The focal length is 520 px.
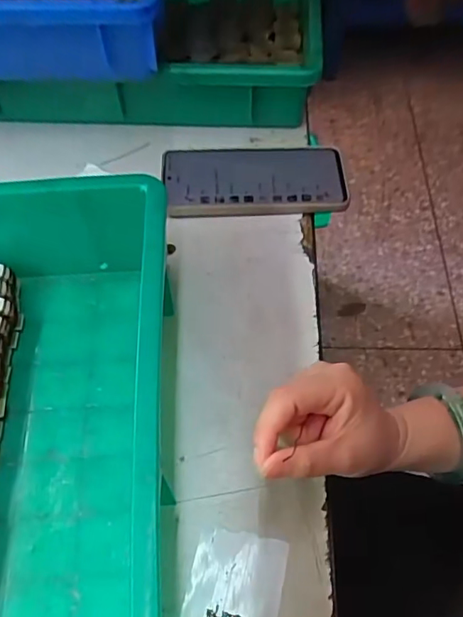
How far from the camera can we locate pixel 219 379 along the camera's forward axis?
375 millimetres

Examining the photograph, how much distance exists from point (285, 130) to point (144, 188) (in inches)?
8.35

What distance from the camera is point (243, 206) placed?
47.7cm

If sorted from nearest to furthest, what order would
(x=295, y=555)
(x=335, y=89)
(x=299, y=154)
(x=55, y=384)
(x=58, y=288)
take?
(x=295, y=555)
(x=55, y=384)
(x=58, y=288)
(x=299, y=154)
(x=335, y=89)

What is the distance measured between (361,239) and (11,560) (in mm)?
1386

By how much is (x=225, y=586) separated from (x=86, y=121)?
1.528 feet

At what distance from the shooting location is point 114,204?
39.5cm

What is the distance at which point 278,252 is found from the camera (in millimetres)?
453

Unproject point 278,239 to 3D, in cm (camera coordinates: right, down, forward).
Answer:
(4.0, -5.1, 46.2)

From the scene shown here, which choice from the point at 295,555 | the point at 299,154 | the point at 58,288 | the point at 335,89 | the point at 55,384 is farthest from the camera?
the point at 335,89

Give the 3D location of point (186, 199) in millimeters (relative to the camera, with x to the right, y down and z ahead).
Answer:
(-39, -85, 478)

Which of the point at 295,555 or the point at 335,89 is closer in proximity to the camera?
the point at 295,555

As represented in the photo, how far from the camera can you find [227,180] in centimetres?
48.9

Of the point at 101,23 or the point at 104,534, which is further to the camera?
the point at 101,23

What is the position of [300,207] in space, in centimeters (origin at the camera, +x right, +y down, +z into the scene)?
(6.0, -8.0, 48.0)

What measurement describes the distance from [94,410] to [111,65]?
0.293 metres

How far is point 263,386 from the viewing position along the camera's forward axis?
0.371m

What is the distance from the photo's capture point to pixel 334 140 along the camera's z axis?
1.952 meters

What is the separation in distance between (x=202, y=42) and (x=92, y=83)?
0.159 meters

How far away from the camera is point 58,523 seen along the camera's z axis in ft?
0.991

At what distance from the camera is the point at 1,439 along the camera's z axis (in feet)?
1.113

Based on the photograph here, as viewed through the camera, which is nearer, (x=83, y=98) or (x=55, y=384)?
(x=55, y=384)

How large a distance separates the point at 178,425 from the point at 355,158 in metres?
1.633
